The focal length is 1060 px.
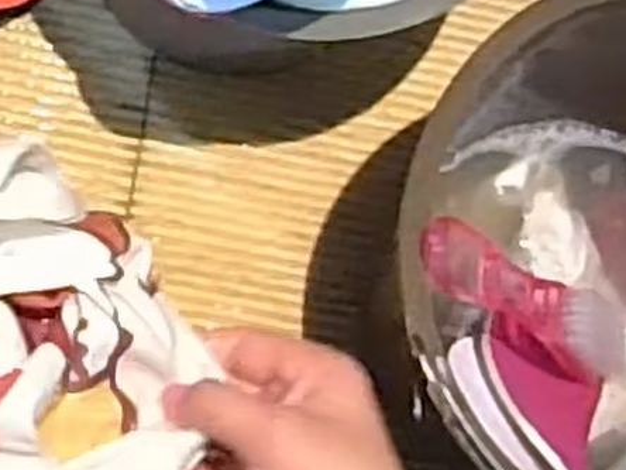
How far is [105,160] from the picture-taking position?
0.646 meters

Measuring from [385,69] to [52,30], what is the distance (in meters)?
0.212

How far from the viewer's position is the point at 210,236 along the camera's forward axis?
0.655 metres

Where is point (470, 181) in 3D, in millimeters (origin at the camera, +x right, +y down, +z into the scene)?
(86, -29, 641)

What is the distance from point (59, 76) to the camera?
2.127 ft

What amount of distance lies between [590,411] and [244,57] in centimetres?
29.0

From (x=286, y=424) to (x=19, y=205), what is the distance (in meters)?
0.166

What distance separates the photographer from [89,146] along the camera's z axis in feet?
2.115

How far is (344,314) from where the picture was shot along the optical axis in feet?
2.155

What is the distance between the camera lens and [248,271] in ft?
2.161

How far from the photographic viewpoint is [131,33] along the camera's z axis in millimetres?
662

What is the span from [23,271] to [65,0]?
32.2 cm

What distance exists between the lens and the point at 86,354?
380 mm

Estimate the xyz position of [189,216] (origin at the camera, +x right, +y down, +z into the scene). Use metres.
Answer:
(-0.075, -0.012, 0.654)

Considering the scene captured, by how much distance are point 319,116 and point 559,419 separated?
23.3 centimetres

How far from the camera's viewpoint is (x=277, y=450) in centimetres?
38.3

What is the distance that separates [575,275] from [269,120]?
0.202 m

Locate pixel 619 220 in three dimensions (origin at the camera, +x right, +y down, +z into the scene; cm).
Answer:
(17.1, -0.6, 66.3)
